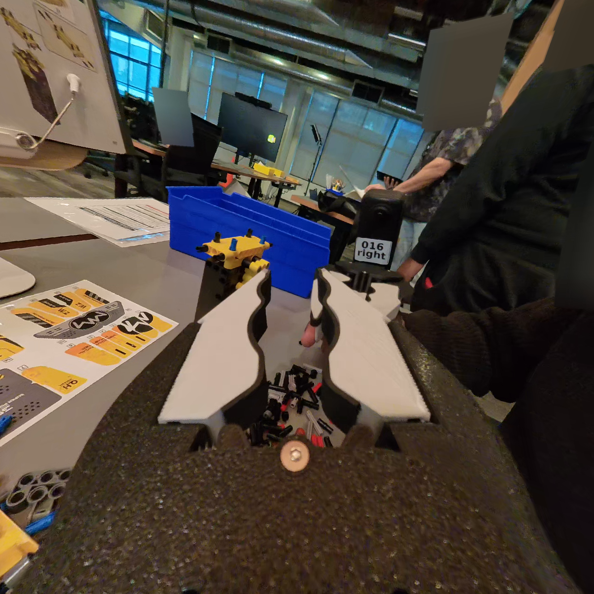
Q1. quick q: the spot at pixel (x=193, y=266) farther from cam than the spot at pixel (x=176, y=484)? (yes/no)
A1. Yes.

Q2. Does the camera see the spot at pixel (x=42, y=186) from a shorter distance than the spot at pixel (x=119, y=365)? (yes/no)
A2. No.

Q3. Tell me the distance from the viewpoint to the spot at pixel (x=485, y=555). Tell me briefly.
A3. Approximately 4.0 centimetres.

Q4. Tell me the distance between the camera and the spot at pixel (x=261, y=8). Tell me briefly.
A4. 381.3 centimetres from the camera.

